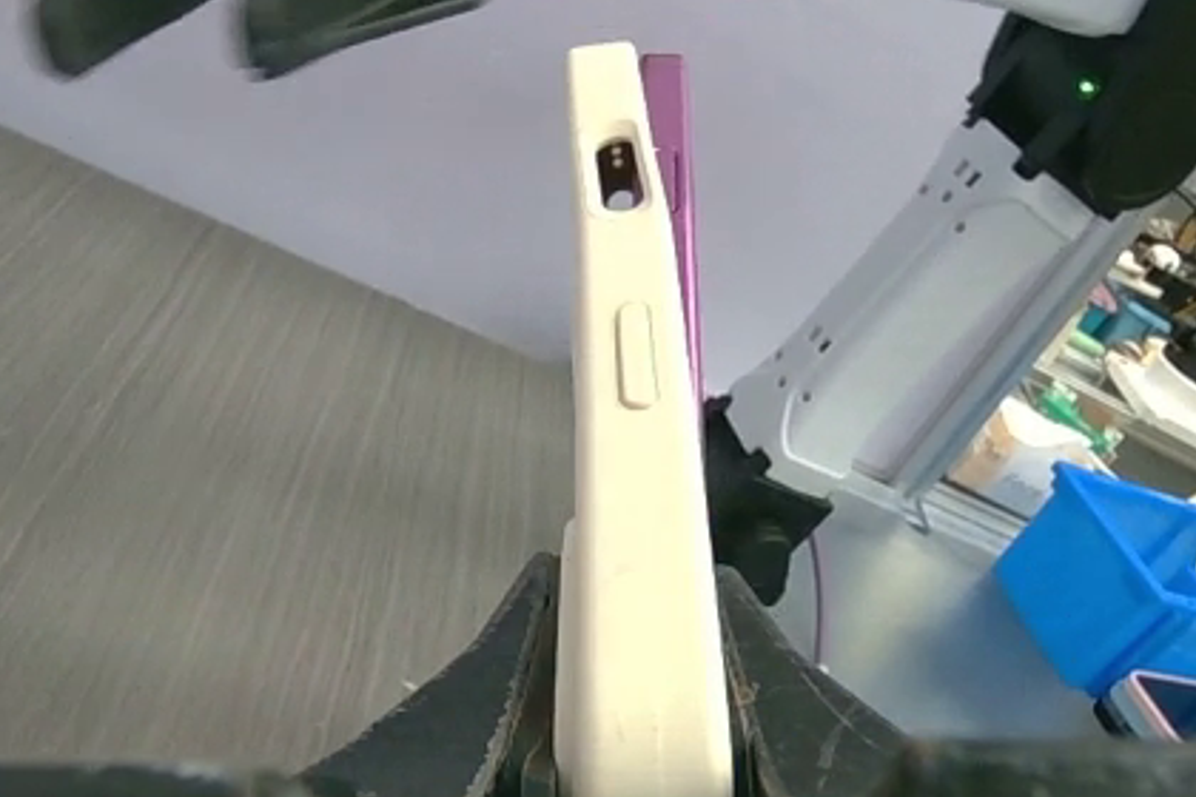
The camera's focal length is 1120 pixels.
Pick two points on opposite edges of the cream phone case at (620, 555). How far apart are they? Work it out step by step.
Real size ≈ 1.2 cm
Edges: (566, 560), (708, 549)
Size in pixels = √((708 - 566)² + (560 - 549)²) = 142 px
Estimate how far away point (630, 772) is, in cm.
8.1
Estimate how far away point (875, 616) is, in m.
0.801
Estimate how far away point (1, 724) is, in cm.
42.5
